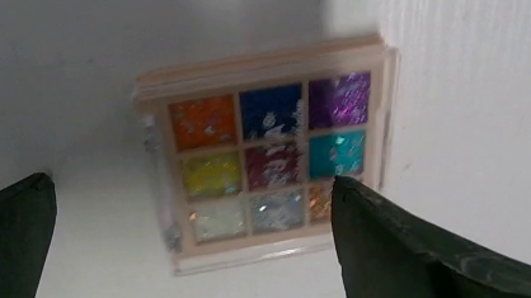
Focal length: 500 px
The small square pink-framed nine-pan palette seen at x=263, y=155 sideways from the fingers: how far? Reply in plain English.
Answer:
Roughly 2.2 cm to the right for the small square pink-framed nine-pan palette seen at x=263, y=155.
How far away along the pointing direction is the small square pink-framed nine-pan palette seen at x=263, y=155 from the gripper fingertips? Answer in a sentence.
Answer:
I'd say 0.7 cm.
